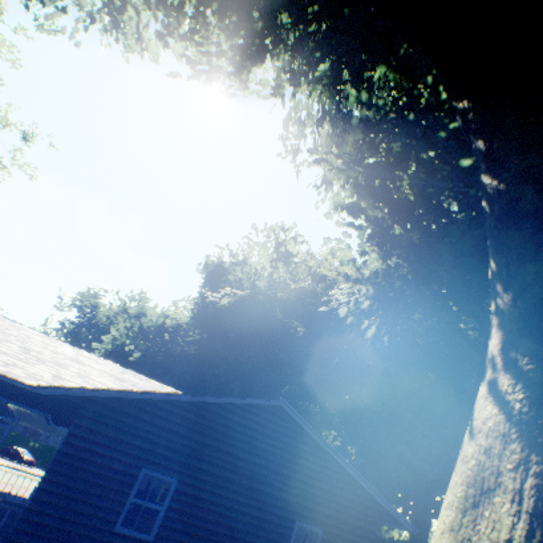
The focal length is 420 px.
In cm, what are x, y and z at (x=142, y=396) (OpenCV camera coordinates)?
(-344, 345, 1169)

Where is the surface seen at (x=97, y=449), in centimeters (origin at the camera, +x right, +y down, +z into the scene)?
(-451, 472, 1127)

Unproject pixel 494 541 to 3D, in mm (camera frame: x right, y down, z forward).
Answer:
(2869, 3470, 4887)

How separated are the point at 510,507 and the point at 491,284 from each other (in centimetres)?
436

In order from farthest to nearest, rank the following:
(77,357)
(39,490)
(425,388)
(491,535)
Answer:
(425,388) > (77,357) > (39,490) > (491,535)

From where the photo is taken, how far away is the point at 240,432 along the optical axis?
12.9 m

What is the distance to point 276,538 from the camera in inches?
479

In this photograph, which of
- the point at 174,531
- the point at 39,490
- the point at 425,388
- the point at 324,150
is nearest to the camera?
the point at 39,490

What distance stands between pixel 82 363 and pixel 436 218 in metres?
14.3

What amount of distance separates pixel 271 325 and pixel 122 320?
9.75 meters

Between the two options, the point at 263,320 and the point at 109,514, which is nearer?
the point at 109,514

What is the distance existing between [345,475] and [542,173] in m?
11.0

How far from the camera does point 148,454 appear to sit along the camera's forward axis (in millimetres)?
11682

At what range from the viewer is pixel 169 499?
11.5 meters

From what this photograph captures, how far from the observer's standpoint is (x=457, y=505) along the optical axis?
5782mm

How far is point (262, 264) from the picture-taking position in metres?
30.6

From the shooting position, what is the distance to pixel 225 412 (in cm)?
1293

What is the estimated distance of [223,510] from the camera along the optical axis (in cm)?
1190

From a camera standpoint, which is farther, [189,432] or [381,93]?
[381,93]

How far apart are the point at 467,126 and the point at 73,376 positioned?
501 inches

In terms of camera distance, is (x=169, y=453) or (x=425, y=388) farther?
(x=425, y=388)

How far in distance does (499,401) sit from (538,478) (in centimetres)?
134

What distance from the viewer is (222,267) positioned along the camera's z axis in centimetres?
3528
